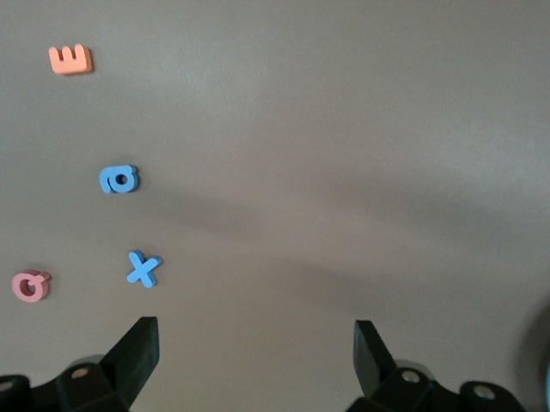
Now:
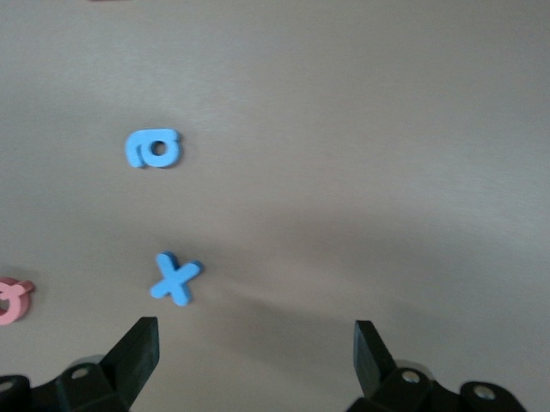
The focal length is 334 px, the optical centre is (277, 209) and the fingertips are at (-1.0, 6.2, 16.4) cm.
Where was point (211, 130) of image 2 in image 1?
[160, 162]
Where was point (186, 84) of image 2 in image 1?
[138, 131]
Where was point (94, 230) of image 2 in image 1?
[85, 237]
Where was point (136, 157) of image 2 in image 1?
[107, 186]
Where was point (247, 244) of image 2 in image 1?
[192, 242]
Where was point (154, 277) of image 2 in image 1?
[128, 268]
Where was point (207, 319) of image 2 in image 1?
[169, 296]
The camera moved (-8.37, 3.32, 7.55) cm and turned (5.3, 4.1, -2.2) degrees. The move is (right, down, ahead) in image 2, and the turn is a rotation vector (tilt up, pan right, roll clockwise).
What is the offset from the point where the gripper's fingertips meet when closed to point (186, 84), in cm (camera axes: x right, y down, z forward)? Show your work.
In image 1: (138, 131)
Lens distortion: small
Without the rotation = (138, 131) rotated by (-5.3, -4.1, 2.2) degrees = (114, 155)
Shift in x = 114 − 186 = -72 px
Pixels from centre = 114 − 277 = -163 px
Depth = (focal length × move right − pixels from centre × move ahead) ÷ shift = (334 × (-8.37) − (-163) × 7.55) ÷ (-72) = (-2795.58 − (-1230.65)) ÷ (-72) = -1564.93 ÷ (-72) = 21.7 cm
Right of the camera = (x − centre x) × depth ÷ focal length = (186 − 277) × 21.7 ÷ 334 = -5.9 cm
Down from the camera = (y − centre y) × depth ÷ focal length = (84 − 209) × 21.7 ÷ 334 = -8.1 cm
Offset = (right, down, depth) − fingertips = (-5.9, -8.1, 21.7) − (-1.0, 6.2, 16.4) = (-4.9, -14.3, 5.3) cm
Between the fingers? no
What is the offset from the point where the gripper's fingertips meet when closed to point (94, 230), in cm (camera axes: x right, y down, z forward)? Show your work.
In image 1: (85, 237)
Lens distortion: small
Without the rotation = (85, 237) rotated by (-5.3, -4.1, 2.2) degrees = (48, 262)
Shift in x = 48 − 94 = -46 px
Pixels from centre = 48 − 277 = -229 px
Depth = (focal length × move right − pixels from centre × move ahead) ÷ shift = (334 × (-8.37) − (-229) × 7.55) ÷ (-46) = (-2795.58 − (-1728.95)) ÷ (-46) = -1066.63 ÷ (-46) = 23.2 cm
Right of the camera = (x − centre x) × depth ÷ focal length = (94 − 277) × 23.2 ÷ 334 = -12.7 cm
Down from the camera = (y − centre y) × depth ÷ focal length = (230 − 209) × 23.2 ÷ 334 = 1.5 cm
Offset = (right, down, depth) − fingertips = (-12.7, 1.5, 23.2) − (-1.0, 6.2, 16.4) = (-11.7, -4.7, 6.8) cm
Between the fingers? no
